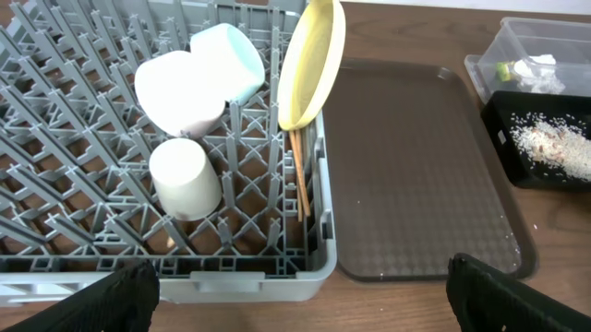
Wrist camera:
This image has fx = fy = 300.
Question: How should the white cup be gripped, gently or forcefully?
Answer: Gently

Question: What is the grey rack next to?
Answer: The grey rack is next to a dark, flat tray.

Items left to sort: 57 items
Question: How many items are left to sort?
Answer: 57 items

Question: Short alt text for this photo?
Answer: Dishes in a grey drying rack

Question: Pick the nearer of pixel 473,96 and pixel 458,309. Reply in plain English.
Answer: It looks like pixel 458,309 is nearer.

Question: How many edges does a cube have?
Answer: 12 edges

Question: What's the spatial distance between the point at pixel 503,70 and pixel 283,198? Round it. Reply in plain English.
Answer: Looks like 48 centimetres.

